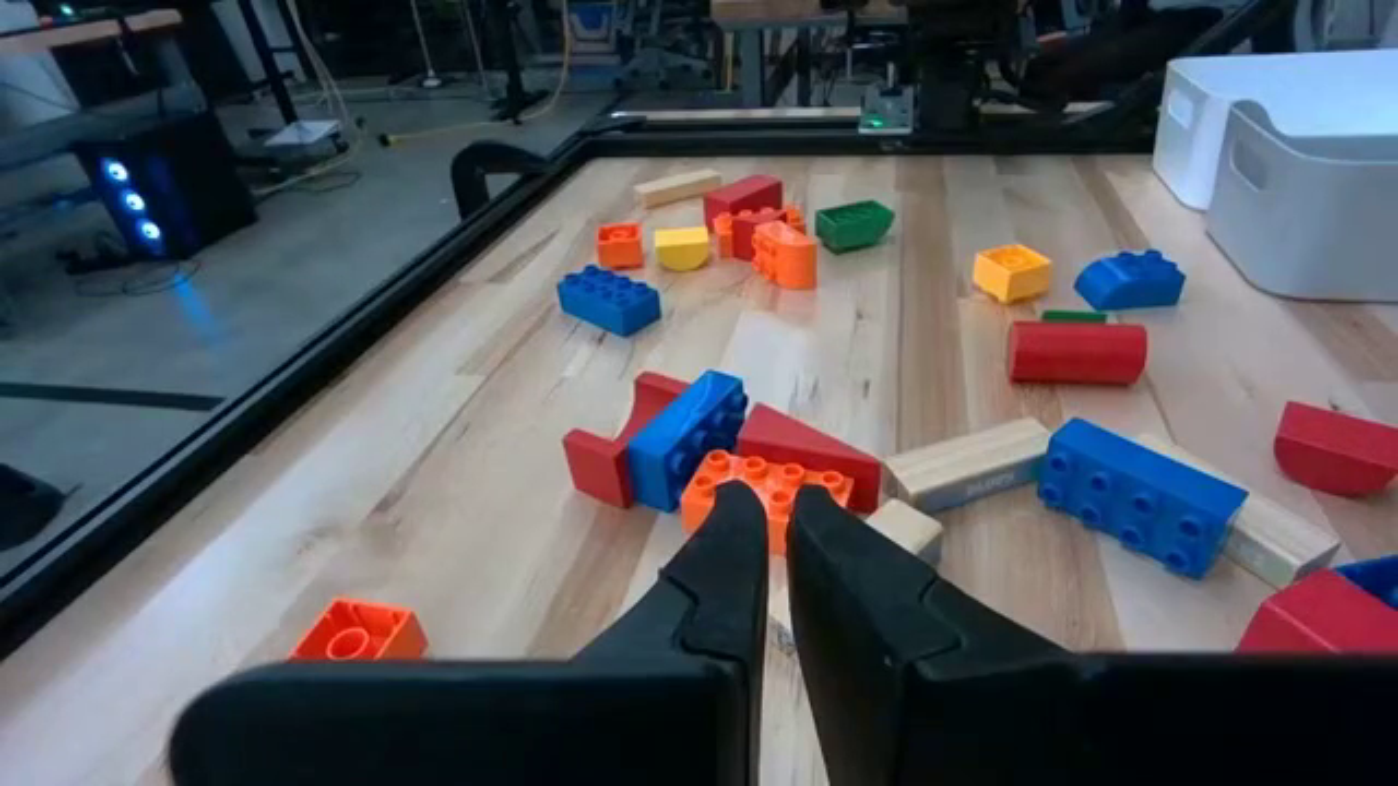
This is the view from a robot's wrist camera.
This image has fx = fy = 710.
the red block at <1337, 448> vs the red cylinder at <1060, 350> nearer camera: red block
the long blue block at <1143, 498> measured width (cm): 3.5
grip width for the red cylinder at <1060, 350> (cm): 2.8
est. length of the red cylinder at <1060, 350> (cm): 6.3
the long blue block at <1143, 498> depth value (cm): 25.9
